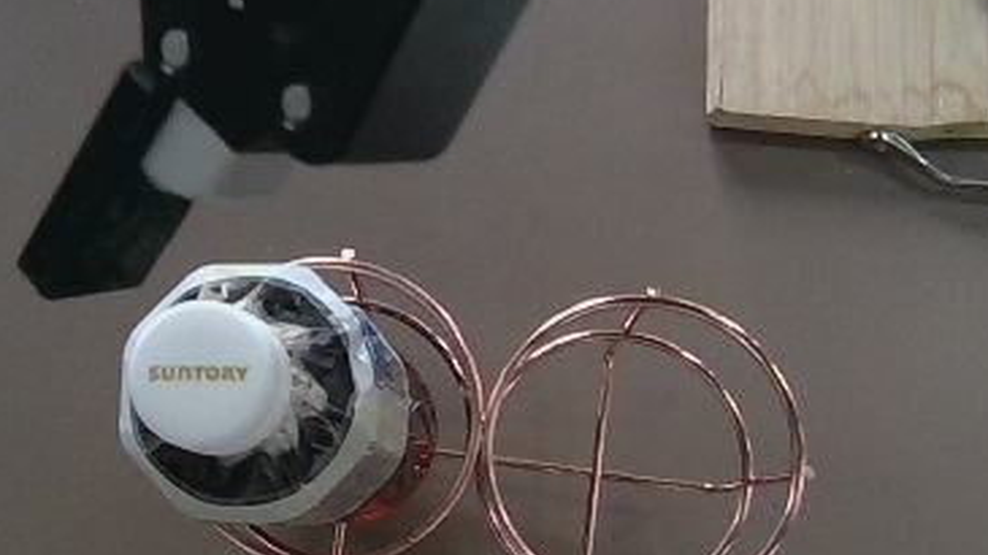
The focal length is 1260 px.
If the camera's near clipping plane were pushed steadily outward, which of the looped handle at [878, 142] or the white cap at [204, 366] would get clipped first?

The white cap

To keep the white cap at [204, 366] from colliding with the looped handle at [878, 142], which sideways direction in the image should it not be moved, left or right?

Right

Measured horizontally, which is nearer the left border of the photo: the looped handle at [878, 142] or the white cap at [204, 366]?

The white cap

